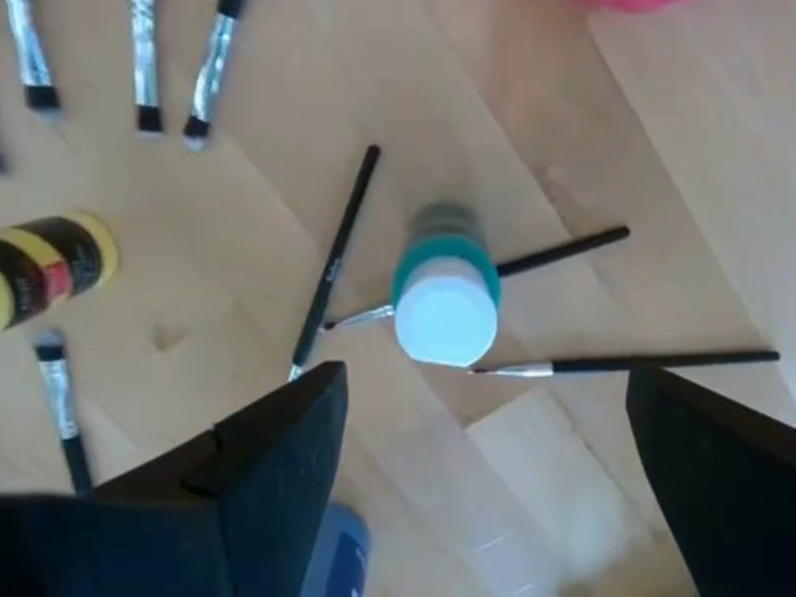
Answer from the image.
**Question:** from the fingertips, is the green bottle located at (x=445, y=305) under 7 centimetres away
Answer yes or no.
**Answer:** Yes.

